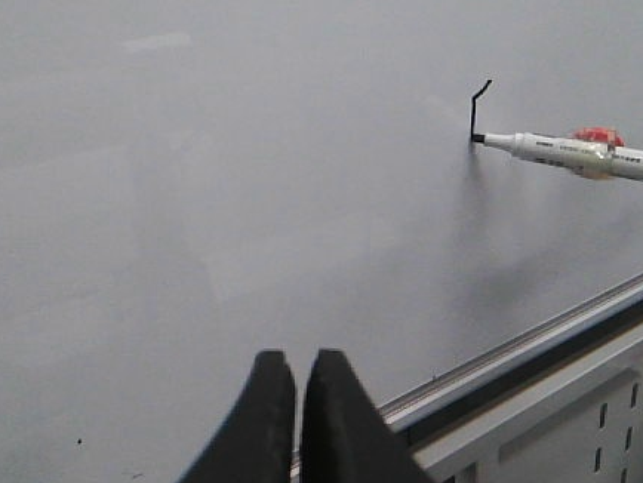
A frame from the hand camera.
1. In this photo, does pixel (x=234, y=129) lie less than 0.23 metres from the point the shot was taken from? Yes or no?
no
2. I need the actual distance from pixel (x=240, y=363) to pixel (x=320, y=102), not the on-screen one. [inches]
roughly 5.0 inches
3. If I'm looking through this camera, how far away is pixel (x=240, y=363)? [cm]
roughly 34.3 centimetres
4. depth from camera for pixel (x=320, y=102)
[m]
roughly 0.324 metres
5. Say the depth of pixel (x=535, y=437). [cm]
roughly 52.7 centimetres
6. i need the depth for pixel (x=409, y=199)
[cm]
roughly 37.4 centimetres
